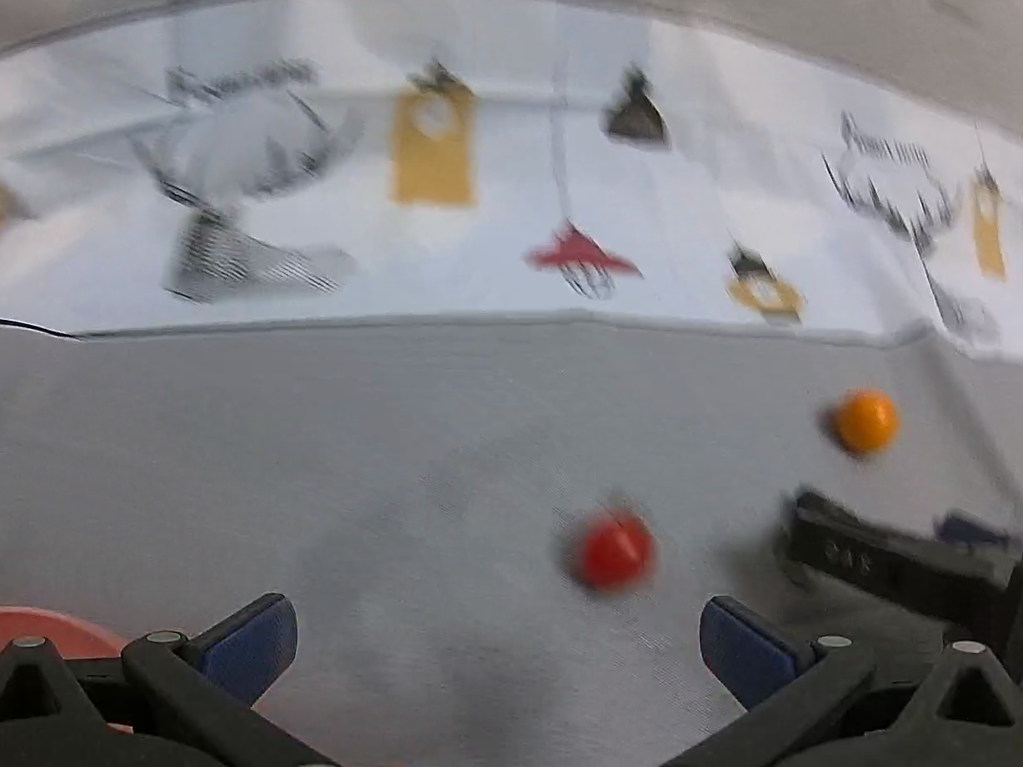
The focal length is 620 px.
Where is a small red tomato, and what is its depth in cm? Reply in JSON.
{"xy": [610, 553], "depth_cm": 24.8}
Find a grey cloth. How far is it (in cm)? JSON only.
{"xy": [185, 477], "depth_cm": 26.1}
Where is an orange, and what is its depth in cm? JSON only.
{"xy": [863, 418], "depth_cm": 31.8}
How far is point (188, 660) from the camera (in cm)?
9.4
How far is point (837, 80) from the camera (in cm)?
46.3
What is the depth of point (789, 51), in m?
0.444
